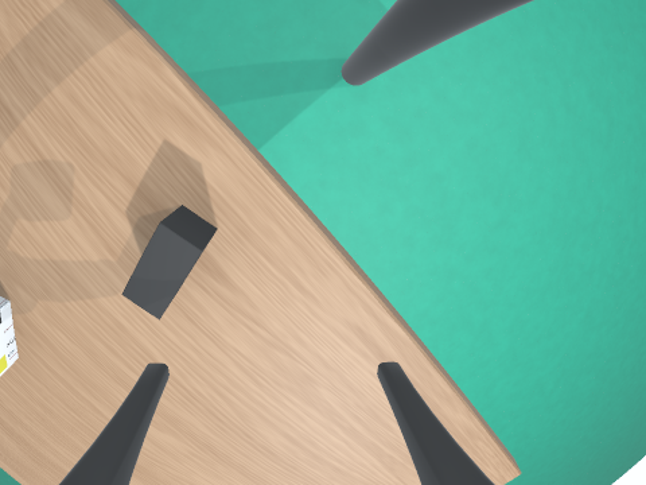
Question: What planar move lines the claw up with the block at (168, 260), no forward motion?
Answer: Slide 54mm to the left and 1mm up.

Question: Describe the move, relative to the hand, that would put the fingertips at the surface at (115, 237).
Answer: Looks like 105mm to the left, 4mm up and 141mm forward.

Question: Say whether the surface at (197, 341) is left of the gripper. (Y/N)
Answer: Y.

